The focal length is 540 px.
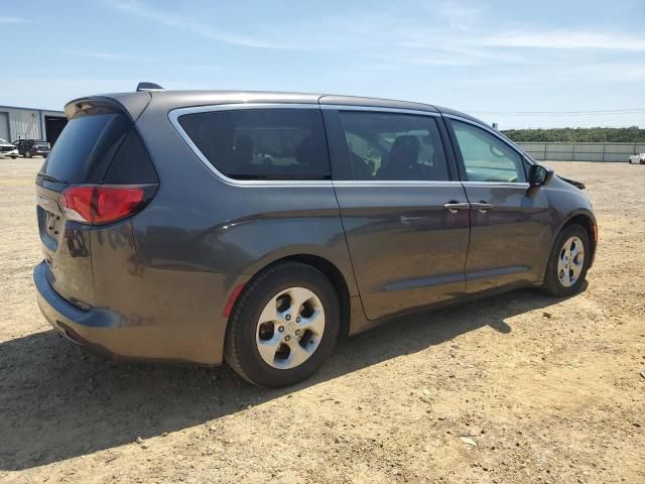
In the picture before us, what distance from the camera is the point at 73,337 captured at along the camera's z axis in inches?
116

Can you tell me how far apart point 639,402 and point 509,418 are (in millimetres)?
879

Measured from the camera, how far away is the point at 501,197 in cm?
447

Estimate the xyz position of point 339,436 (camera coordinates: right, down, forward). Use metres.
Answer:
(0.09, 1.03, 2.85)

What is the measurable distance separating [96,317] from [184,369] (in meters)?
0.95

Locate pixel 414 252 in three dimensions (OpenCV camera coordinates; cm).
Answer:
(66, 8, 385)

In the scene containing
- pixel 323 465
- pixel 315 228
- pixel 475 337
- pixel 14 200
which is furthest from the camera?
pixel 14 200

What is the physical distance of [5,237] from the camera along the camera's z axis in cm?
791

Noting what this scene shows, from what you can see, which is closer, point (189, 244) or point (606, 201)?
point (189, 244)

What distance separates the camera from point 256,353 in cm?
314

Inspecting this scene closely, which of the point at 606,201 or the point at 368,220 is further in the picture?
the point at 606,201

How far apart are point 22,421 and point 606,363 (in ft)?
12.3

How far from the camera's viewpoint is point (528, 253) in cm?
476

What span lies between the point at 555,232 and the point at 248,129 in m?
3.20

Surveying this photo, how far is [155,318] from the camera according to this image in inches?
113

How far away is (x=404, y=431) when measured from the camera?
290 centimetres

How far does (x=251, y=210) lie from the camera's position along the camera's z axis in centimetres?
304

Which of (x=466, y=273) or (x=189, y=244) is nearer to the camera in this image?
(x=189, y=244)

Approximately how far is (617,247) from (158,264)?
6.84m

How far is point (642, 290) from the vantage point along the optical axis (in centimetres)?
539

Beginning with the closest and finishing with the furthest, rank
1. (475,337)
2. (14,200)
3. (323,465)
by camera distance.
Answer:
1. (323,465)
2. (475,337)
3. (14,200)

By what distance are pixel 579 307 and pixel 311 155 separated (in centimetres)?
311

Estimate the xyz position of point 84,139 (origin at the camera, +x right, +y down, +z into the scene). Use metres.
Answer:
(-1.40, -0.60, 3.14)
